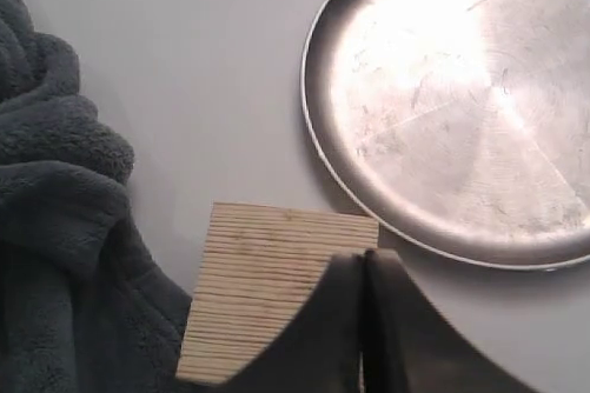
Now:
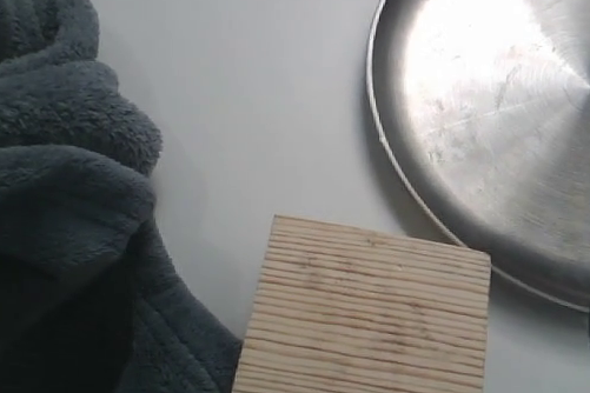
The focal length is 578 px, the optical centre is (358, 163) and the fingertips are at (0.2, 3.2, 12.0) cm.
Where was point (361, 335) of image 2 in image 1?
[281, 285]
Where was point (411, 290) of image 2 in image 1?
[318, 249]
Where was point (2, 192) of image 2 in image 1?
[8, 196]
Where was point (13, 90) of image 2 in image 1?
[12, 122]
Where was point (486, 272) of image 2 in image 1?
[375, 233]
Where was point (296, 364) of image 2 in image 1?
[232, 309]
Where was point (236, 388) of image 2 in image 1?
[188, 329]
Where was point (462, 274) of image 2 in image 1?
[357, 235]
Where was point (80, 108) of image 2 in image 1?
[64, 133]
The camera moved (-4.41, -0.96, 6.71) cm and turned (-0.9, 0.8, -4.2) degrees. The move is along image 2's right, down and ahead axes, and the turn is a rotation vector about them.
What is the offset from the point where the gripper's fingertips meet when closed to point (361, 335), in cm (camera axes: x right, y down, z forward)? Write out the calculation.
Match in image 1: (281, 285)
Lens distortion: small
With the camera's turn undone = (281, 285) rotated by (0.9, -0.8, 4.2) degrees = (265, 270)
Disparity in x = 265 - 361 = -96 px
Pixels from centre = 265 - 358 = -93 px
Depth = (focal length * move right - pixels from centre * move ahead) / disparity = (578 * (-4.41) - (-93) * 6.71) / (-96) = (-2548.98 - (-624.03)) / (-96) = -1924.95 / (-96) = 20.1 cm
Right of the camera = (x - centre x) * depth / focal length = (361 - 358) * 20.1 / 578 = 0.1 cm
Down from the camera = (y - centre y) * depth / focal length = (335 - 163) * 20.1 / 578 = 6.0 cm
From the fingertips = (right, down, depth) - fingertips = (0.1, 6.0, 20.1) - (0.2, 3.2, 12.0) = (-0.1, 2.8, 8.1) cm
Between the fingers? no
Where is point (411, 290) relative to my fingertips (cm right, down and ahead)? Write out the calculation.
Match in image 1: (318, 249)
Lens distortion: small
With the camera's turn undone = (318, 249) rotated by (0.9, -0.8, 4.2) degrees = (304, 236)
Disparity in x = 304 - 411 = -107 px
Pixels from centre = 304 - 358 = -54 px
Depth = (focal length * move right - pixels from centre * move ahead) / disparity = (578 * (-4.41) - (-54) * 6.71) / (-107) = (-2548.98 - (-362.34)) / (-107) = -2186.64 / (-107) = 20.4 cm
Right of the camera = (x - centre x) * depth / focal length = (411 - 358) * 20.4 / 578 = 1.9 cm
Down from the camera = (y - centre y) * depth / focal length = (290 - 163) * 20.4 / 578 = 4.5 cm
From the fingertips = (right, down, depth) - fingertips = (1.9, 4.5, 20.4) - (0.2, 3.2, 12.0) = (1.7, 1.3, 8.4) cm
Between the fingers? no
